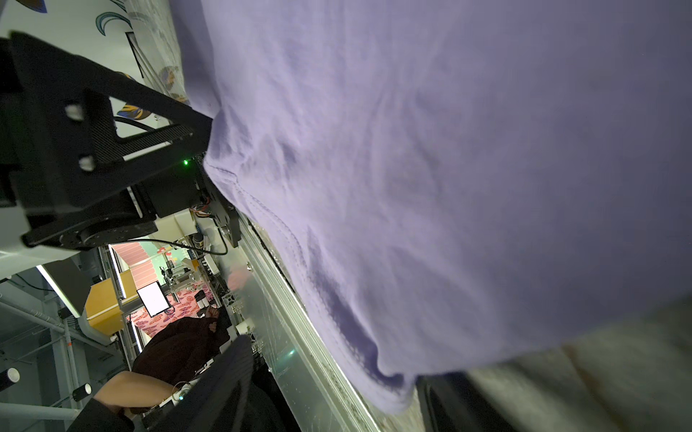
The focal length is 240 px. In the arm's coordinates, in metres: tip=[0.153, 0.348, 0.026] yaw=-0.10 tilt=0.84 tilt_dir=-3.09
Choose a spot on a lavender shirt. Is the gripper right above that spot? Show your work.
Lavender shirt: at (527, 137)
Going straight down, the gripper lands at: (361, 325)
Gap right in the image ~ 0.030 m
Gap up in the image ~ 0.080 m
Image right, in the arm's axes = (cos(yaw), sin(yaw)) = (cos(-0.10), sin(-0.10)) = (0.995, -0.100)
Image up, in the arm's axes = (-sin(yaw), cos(yaw)) = (0.100, 0.995)
Move = gap right * image right + gap up * image up = 0.030 * (0.995, -0.100) + 0.080 * (0.100, 0.995) = (0.038, 0.077) m
Target = tip + move = (0.153, 0.348) + (0.038, 0.077) = (0.191, 0.425) m
Distance to move = sqrt(0.038**2 + 0.077**2) = 0.086 m
Lined up (within 0.02 m)? 0.086 >= 0.02, so no
